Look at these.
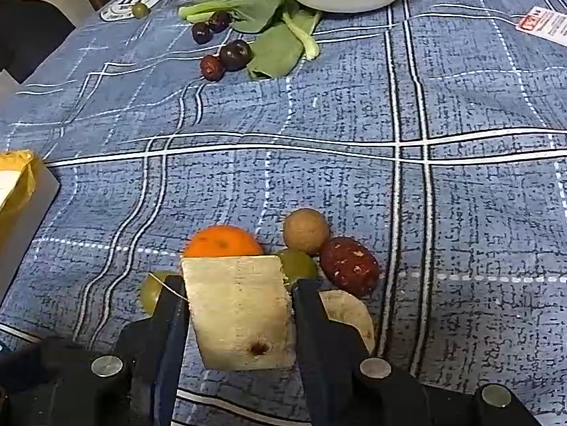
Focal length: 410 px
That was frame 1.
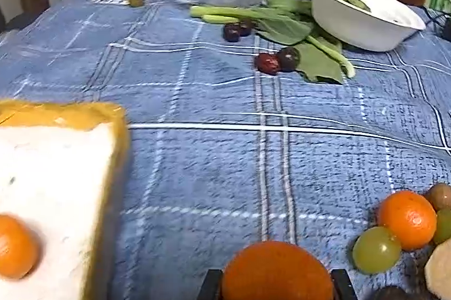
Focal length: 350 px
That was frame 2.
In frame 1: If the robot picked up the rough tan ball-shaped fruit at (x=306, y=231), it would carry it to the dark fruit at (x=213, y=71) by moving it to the left in the frame.
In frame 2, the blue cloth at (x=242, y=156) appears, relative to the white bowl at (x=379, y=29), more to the left.
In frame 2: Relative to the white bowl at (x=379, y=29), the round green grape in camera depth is closer.
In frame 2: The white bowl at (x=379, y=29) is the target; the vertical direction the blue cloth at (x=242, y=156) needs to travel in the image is up.
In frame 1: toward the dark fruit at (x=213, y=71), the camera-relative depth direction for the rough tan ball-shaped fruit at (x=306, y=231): farther
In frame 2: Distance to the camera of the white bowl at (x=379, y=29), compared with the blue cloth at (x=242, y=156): farther.
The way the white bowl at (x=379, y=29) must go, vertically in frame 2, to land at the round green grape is down.
